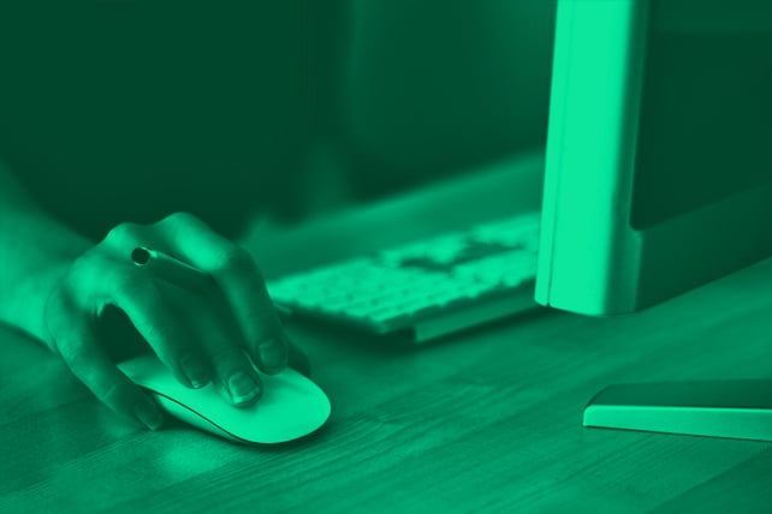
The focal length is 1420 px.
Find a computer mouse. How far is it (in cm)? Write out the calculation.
Position in the image: (231, 422)
Edges: (118, 366), (325, 419)
Apparent span = √((325 − 118)² + (419 − 366)²) = 214 px
True span ≈ 10.4 cm
Depth = focal length × true span ÷ apparent span = 1420 × 10.4 ÷ 214 = 69.0 cm
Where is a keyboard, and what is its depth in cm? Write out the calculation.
Position in the image: (423, 282)
Edges: (279, 306), (534, 263)
Apparent span = √((534 − 279)² + (306 − 263)²) = 259 px
True span ≈ 15.7 cm
Depth = focal length × true span ÷ apparent span = 1420 × 15.7 ÷ 259 = 86.1 cm
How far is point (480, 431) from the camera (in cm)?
69.7
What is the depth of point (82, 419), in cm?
72.5
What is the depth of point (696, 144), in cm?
63.7
